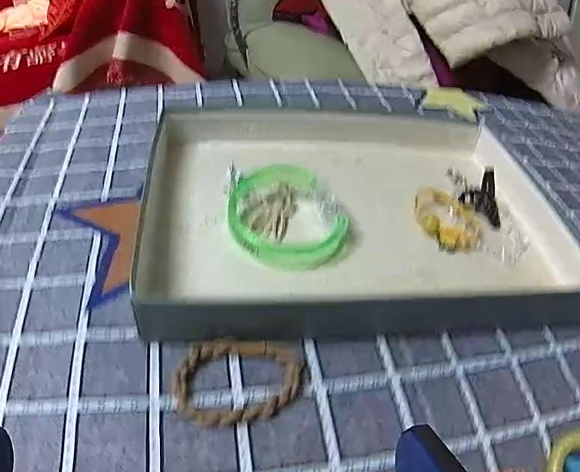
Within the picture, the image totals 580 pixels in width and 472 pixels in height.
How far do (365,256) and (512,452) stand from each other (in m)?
0.146

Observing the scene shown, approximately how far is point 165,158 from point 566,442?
1.068 ft

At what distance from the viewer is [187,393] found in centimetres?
20.2

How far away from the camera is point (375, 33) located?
743 millimetres

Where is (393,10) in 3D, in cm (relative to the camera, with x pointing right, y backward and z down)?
(19.1, -71.7, -38.8)

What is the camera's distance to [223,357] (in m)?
0.220

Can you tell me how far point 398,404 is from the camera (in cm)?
21.1

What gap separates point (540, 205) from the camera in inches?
12.86

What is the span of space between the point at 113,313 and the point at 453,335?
190 mm

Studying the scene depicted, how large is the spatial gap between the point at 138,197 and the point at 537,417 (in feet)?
0.957

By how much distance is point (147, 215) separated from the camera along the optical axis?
0.857 ft

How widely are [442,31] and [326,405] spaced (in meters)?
0.681

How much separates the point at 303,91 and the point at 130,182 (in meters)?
0.233

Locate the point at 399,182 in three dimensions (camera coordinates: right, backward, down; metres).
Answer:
(0.087, -0.359, -0.043)

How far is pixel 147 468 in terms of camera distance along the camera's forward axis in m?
0.171

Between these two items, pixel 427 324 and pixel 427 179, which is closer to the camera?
pixel 427 324

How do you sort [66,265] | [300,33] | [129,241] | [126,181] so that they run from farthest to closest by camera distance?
[300,33], [126,181], [129,241], [66,265]

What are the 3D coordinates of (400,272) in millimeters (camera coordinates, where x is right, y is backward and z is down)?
(68, -279, 21)

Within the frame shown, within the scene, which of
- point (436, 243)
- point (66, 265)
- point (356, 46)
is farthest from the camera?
point (356, 46)

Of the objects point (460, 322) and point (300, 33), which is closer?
point (460, 322)

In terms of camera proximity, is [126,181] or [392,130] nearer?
[126,181]

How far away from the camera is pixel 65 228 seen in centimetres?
28.3

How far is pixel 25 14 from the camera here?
108.4cm
